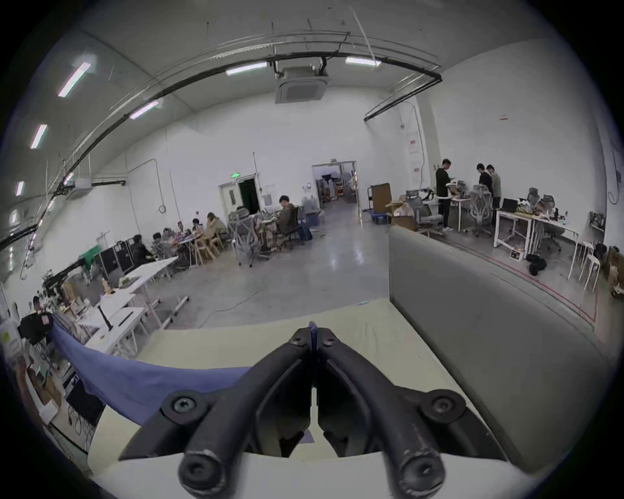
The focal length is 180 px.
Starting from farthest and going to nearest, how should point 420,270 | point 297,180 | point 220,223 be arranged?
point 297,180 → point 220,223 → point 420,270

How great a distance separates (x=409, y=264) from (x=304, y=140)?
6627 mm

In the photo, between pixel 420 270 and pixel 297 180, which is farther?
pixel 297 180

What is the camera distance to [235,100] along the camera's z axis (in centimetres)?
508.6

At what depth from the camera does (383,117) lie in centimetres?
603.9

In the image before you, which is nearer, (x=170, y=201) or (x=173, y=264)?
(x=173, y=264)

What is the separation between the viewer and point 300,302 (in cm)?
225.0

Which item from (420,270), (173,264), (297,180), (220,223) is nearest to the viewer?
(420,270)

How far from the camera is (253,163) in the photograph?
6.020m

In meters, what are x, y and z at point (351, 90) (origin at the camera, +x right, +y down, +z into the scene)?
(1.579, -6.398, 5.514)

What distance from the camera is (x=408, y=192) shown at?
12.664 ft

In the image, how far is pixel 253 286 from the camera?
9.309ft

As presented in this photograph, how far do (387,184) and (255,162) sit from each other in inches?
179.78

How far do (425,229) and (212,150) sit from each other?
23.987 ft

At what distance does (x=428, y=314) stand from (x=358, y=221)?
5358mm

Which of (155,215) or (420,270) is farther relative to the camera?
(155,215)

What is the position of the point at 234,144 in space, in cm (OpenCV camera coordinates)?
(-282.0, -384.5, 568.4)

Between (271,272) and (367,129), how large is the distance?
6656 mm

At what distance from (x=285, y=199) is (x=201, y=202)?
4.258m

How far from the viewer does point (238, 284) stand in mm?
2982

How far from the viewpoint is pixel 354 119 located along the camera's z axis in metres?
5.970

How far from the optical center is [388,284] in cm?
227.0

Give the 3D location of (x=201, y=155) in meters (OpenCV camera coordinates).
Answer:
(-4.144, -3.560, 5.558)
